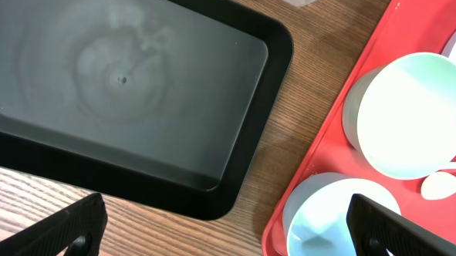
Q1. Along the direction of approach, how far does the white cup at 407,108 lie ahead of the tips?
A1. About 180 mm.

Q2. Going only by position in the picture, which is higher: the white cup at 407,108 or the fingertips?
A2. The white cup at 407,108.

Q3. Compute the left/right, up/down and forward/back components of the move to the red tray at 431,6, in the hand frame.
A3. 215 mm to the right, 63 mm up, 217 mm forward.

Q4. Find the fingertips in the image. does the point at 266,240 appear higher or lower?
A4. Lower.

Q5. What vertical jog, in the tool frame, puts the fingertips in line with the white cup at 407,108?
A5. 39 mm down.

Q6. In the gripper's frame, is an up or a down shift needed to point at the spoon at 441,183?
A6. Down.

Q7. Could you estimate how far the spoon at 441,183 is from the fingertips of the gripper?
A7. About 324 mm.

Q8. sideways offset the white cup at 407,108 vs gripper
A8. 197 mm to the right.

